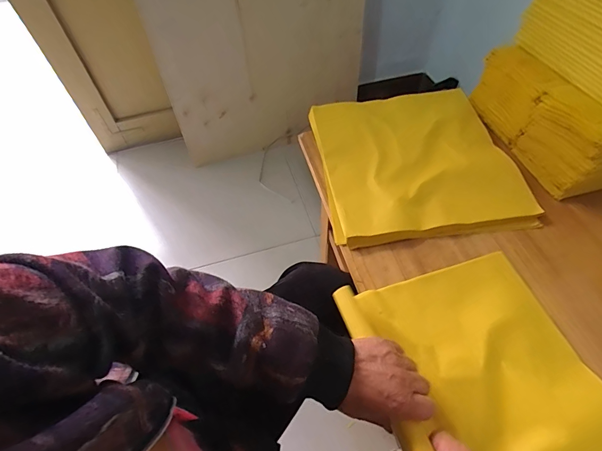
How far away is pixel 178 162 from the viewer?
1235mm

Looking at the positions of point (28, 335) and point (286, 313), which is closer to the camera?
point (28, 335)

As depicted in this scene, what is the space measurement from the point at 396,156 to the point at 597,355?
14.71 inches

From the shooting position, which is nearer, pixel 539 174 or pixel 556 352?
pixel 556 352

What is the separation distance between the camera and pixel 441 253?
50.6 cm

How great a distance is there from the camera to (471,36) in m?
1.233

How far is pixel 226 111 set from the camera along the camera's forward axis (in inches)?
45.34

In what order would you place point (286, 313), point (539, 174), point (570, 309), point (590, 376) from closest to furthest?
point (286, 313) → point (590, 376) → point (570, 309) → point (539, 174)

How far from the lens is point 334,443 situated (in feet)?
2.507

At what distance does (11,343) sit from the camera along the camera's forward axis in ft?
0.676

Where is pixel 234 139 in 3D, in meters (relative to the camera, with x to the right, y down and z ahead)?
(-0.225, -0.294, 1.230)

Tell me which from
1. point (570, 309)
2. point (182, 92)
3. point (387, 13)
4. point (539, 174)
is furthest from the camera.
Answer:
point (387, 13)

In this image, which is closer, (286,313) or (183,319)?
(183,319)

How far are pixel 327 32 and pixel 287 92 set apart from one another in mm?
211

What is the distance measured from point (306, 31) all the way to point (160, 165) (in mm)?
633

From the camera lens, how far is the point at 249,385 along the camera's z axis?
0.325 m

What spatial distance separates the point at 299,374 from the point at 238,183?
0.918 meters

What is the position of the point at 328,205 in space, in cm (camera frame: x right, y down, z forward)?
(4.3, -3.1, 57.1)

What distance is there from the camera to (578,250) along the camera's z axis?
1.658ft

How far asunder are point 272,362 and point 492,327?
0.925 ft

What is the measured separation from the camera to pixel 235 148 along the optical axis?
1.257m

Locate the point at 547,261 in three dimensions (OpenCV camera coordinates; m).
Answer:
(0.340, 0.050, 0.498)

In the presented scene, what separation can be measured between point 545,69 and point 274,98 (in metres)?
0.797
